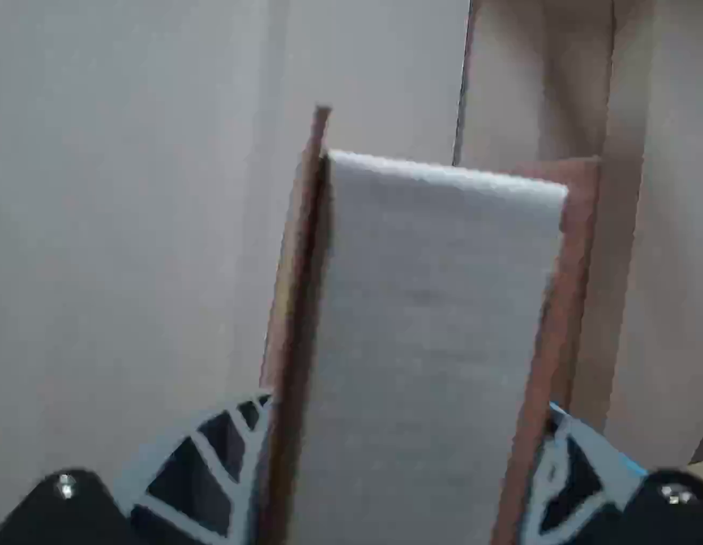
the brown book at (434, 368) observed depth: 0.09 m
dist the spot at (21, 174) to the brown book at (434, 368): 1.34 m
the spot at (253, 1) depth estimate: 1.29 m
